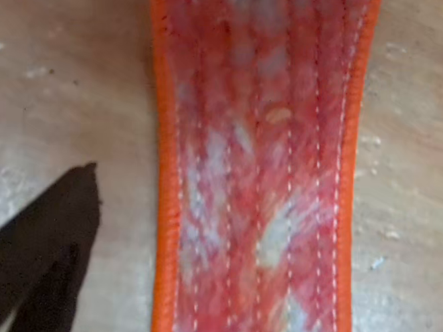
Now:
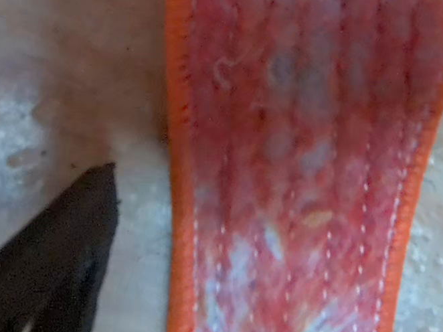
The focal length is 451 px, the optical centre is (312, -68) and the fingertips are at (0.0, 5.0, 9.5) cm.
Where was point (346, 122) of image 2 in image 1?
[296, 34]
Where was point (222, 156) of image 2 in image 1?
[196, 61]
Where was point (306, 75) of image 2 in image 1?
out of view
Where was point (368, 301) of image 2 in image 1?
[326, 191]
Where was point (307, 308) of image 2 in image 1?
[275, 197]
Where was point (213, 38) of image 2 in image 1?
out of view
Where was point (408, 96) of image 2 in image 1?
[345, 11]
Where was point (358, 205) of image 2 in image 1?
[311, 106]
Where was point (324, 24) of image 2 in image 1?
out of view
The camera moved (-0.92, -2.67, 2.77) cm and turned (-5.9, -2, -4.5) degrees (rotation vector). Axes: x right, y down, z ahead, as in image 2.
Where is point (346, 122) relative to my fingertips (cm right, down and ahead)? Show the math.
In image 1: (296, 34)
Lens distortion: small
Without the rotation = (296, 34) rotated by (5.9, 2, 4.5) degrees = (306, -15)
Disparity in y = -15 - 122 = -137 px
Pixels from centre = -15 - (-68) = 53 px
Depth = (focal length * move down - pixels from centre * move ahead) / disparity = (451 * (-2.67) - 53 * 2.77) / (-137) = (-1204.17 - 146.81) / (-137) = -1350.98 / (-137) = 9.9 cm
Right of the camera: about 0.7 cm
Down from the camera: about 3.9 cm
From the fingertips = (right, down, depth) - fingertips = (0.7, 3.9, 9.9) - (0.0, 5.0, 9.5) = (0.7, -1.1, 0.4) cm
Between the fingers? maybe
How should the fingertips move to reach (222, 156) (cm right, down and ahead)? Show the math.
In image 1: (196, 61)
Lens distortion: small
Without the rotation = (196, 61) rotated by (5.9, 2, 4.5) degrees = (207, 3)
Disparity in y = 3 - 156 = -153 px
Pixels from centre = 3 - (-68) = 71 px
Depth = (focal length * move down - pixels from centre * move ahead) / disparity = (451 * (-2.67) - 71 * 2.77) / (-153) = (-1204.17 - 196.67) / (-153) = -1400.84 / (-153) = 9.2 cm
Right of the camera: about -1.8 cm
Down from the camera: about 4.3 cm
From the fingertips = (right, down, depth) - fingertips = (-1.8, 4.3, 9.2) - (0.0, 5.0, 9.5) = (-1.8, -0.7, -0.3) cm
Between the fingers? yes
